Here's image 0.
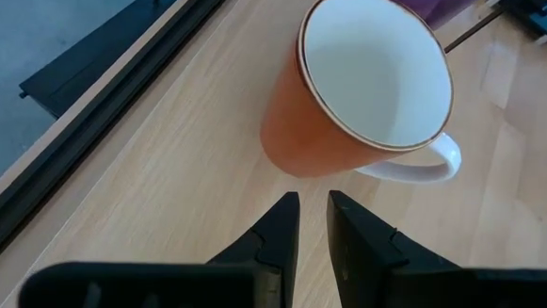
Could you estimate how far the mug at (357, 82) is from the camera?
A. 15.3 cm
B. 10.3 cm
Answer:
A. 15.3 cm
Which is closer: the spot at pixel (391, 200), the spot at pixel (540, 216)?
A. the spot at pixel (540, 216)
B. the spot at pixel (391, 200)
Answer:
B. the spot at pixel (391, 200)
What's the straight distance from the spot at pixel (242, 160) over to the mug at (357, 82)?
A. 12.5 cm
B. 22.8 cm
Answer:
A. 12.5 cm
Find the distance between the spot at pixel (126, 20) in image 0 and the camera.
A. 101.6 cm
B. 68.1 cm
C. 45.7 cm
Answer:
B. 68.1 cm
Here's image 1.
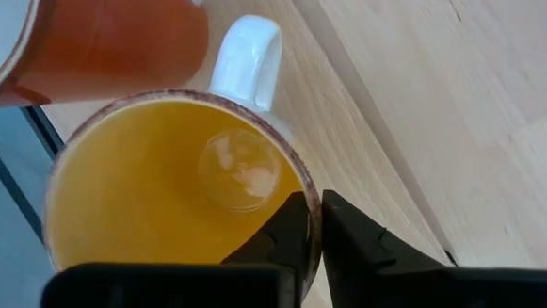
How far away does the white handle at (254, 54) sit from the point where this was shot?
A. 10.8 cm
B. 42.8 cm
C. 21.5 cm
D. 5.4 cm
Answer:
A. 10.8 cm
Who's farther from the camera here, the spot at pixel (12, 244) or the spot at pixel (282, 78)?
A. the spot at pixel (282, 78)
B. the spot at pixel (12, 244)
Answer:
B. the spot at pixel (12, 244)
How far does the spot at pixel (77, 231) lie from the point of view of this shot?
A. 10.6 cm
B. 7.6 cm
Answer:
A. 10.6 cm
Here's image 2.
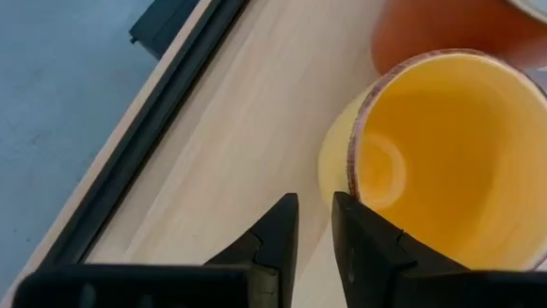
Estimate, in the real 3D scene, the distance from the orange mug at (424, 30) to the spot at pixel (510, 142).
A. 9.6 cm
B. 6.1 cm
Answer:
B. 6.1 cm
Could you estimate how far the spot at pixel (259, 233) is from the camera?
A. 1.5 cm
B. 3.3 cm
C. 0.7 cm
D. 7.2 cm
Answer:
D. 7.2 cm
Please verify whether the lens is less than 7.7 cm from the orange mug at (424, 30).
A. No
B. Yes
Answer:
A. No
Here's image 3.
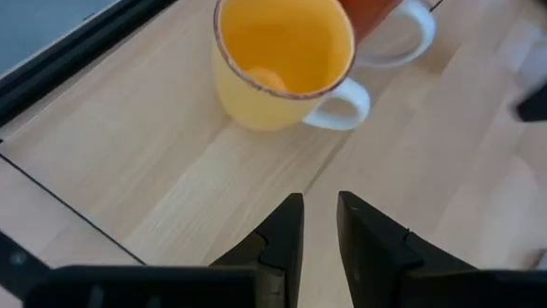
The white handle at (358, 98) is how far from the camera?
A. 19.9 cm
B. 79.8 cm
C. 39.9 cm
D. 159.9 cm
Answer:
A. 19.9 cm
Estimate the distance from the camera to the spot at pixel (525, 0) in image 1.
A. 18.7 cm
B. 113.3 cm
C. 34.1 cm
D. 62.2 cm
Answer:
A. 18.7 cm
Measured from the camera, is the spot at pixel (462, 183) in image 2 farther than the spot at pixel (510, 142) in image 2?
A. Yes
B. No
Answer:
A. Yes
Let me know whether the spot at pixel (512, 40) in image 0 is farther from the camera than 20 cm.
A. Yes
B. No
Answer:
A. Yes
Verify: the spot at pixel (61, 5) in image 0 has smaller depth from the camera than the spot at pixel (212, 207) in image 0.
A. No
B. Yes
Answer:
A. No
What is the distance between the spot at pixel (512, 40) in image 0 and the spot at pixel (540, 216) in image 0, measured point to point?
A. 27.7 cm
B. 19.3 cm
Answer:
A. 27.7 cm
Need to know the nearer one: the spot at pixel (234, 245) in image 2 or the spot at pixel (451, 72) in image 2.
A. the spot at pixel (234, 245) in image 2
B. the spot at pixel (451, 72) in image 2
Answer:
A. the spot at pixel (234, 245) in image 2
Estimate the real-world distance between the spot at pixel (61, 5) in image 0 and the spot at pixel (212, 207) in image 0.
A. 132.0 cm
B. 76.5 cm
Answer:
A. 132.0 cm
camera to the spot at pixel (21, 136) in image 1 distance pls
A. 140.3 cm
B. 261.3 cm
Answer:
A. 140.3 cm
